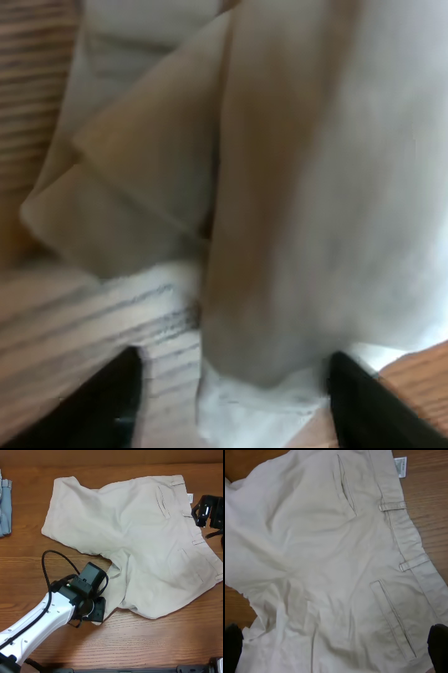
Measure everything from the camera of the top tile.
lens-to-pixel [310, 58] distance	0.089 meters
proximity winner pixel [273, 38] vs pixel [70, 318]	pixel [273, 38]
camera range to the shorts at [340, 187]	0.093 meters
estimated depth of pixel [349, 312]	0.101 meters
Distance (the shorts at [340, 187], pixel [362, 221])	0.011 meters
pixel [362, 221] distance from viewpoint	0.096 meters
